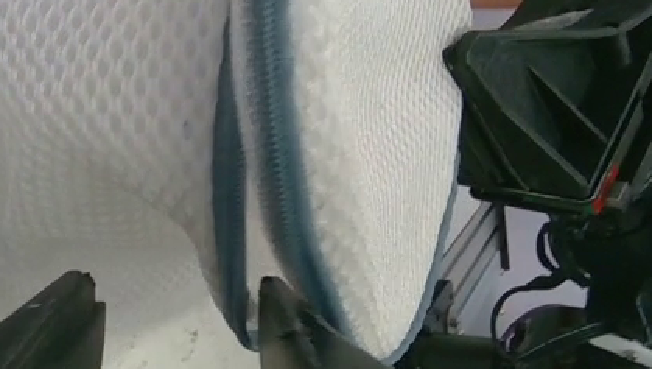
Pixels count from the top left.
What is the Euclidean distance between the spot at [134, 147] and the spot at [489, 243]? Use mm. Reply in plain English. The spot at [134, 147] and the spot at [489, 243] are 671 mm apart.
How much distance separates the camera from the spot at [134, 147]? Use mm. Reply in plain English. The depth of the spot at [134, 147] is 122 mm.
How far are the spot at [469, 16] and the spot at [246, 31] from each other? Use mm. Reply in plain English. The spot at [469, 16] and the spot at [246, 31] sit about 152 mm from each other.
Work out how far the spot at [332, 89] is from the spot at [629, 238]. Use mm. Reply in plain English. A straight line from the spot at [332, 89] to the spot at [629, 238] would be 276 mm long.
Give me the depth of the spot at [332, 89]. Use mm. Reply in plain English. Seen from the camera, the spot at [332, 89] lies at a depth of 120 mm.
